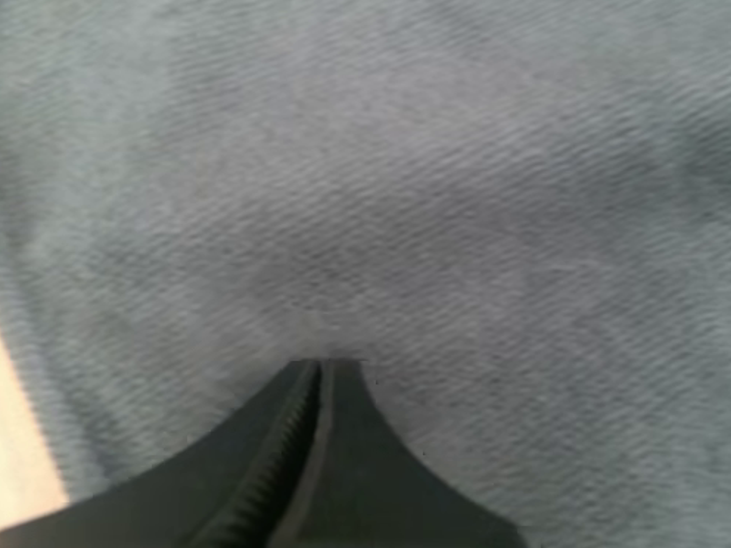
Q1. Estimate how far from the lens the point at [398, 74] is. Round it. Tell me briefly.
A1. It's about 14cm away.

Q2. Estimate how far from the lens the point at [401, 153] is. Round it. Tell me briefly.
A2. It's about 13cm away.

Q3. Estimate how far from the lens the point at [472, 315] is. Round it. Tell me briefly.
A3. It's about 14cm away.

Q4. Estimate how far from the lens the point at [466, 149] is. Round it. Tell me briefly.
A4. It's about 13cm away.

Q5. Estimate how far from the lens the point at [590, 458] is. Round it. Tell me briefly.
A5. It's about 13cm away.

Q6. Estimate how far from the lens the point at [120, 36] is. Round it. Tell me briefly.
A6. It's about 14cm away.

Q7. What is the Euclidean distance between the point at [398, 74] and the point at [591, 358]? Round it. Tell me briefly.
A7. Estimated: 8cm.

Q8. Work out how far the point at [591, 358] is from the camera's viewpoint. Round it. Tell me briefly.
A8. 13cm.

